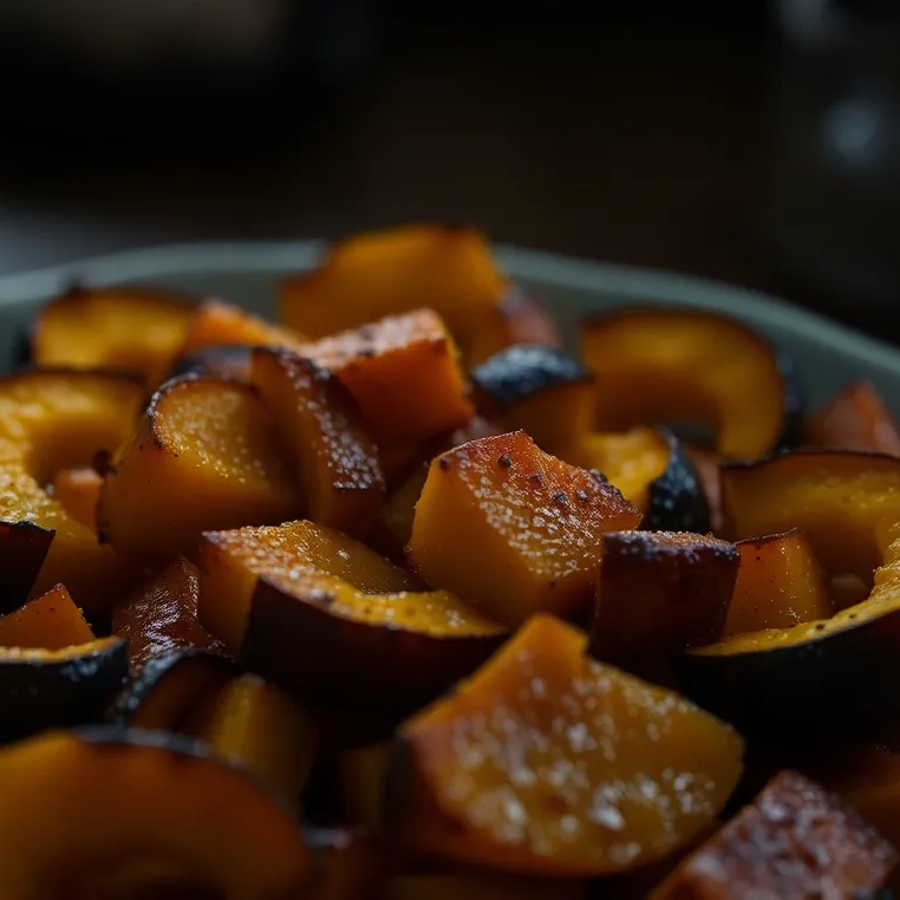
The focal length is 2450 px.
[request] How wide is the roasted squash piece seen at (534, 754) from the gripper's point of view (millimeters)?
[reply] Best guess: 34 mm.
[request] Jaw opening for the roasted sweet potato cube seen at (515, 527) (millimeters)?
[reply] That'd be about 33 mm.
